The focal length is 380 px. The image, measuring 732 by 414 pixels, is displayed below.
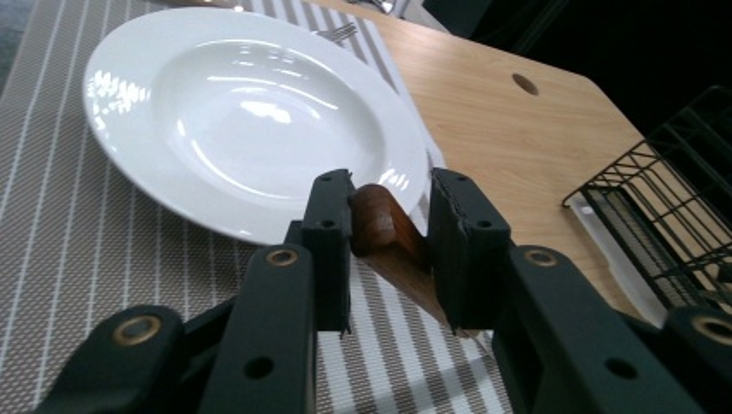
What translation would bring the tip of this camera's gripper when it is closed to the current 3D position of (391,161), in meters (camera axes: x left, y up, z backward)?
(-0.008, 0.034, -0.152)

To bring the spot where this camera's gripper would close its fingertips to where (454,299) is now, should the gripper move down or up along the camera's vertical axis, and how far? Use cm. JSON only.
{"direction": "down", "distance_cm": 2.0}

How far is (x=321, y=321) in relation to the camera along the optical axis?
87 mm

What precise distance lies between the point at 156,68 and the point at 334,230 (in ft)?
0.67

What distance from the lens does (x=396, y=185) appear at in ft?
0.81

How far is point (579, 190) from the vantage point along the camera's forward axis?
1.191 feet

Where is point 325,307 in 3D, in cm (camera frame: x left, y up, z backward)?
(0.9, -2.3, -8.6)

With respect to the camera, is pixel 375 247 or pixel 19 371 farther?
pixel 19 371

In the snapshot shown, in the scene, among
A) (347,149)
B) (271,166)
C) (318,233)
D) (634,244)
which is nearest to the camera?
(318,233)

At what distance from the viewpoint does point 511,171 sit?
1.264 feet

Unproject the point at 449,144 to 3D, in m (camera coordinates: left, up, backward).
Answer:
(-0.082, 0.062, -0.367)

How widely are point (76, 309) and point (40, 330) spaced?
0.043 feet

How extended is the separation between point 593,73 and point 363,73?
1579 mm

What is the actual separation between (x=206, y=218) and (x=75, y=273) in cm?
6.4

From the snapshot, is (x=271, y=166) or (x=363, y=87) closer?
(x=271, y=166)

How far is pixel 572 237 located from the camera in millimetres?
357

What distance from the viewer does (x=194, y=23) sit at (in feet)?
0.84

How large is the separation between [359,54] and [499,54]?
0.30 metres

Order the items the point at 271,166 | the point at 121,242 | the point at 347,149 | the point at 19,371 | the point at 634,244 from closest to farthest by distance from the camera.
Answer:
the point at 19,371, the point at 121,242, the point at 271,166, the point at 347,149, the point at 634,244

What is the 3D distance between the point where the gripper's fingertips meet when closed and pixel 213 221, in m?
0.10

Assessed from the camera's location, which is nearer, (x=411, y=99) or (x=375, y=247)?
(x=375, y=247)

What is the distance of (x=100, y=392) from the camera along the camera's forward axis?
0.05 metres

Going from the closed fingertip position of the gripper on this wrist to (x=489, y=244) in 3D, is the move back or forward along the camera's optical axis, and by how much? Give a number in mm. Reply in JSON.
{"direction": "back", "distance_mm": 31}

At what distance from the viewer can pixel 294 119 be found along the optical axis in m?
0.28

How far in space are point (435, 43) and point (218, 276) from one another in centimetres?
43.7

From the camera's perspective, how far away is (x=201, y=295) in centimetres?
18.5

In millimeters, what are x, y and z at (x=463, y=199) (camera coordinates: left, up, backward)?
(-24, 2, -93)
